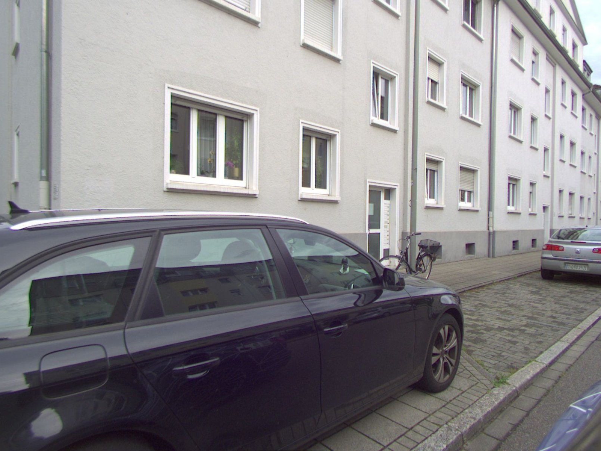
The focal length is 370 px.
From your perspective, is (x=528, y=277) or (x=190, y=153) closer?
(x=190, y=153)

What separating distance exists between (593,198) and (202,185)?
33559 mm

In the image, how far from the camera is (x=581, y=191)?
25.3 m

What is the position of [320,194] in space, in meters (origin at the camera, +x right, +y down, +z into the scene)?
(0.43, -0.66, 8.19)

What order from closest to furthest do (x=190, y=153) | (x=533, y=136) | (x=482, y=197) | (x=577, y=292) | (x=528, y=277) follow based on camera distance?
(x=190, y=153)
(x=577, y=292)
(x=528, y=277)
(x=482, y=197)
(x=533, y=136)

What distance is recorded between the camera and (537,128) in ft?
61.9

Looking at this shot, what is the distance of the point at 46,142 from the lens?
507 cm

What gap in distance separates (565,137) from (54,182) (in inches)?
1036

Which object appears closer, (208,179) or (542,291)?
(208,179)

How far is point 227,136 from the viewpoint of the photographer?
283 inches

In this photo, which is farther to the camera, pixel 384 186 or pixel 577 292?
pixel 384 186

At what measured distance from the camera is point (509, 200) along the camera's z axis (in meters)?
16.0

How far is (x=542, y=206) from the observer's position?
63.0ft

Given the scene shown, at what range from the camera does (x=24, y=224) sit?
1.34 meters

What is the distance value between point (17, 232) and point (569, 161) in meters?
27.7

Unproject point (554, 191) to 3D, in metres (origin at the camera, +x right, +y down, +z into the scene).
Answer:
(13.90, -1.81, 21.17)

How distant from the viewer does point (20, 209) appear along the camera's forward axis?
180 cm

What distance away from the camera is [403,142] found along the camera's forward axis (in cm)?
1075

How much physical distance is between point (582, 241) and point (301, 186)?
6975 mm

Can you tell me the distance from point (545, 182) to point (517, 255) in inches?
263

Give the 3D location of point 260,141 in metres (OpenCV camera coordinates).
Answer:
(-0.78, -1.52, 7.01)

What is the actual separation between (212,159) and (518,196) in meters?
15.4

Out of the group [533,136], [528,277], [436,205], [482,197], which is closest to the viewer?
[528,277]
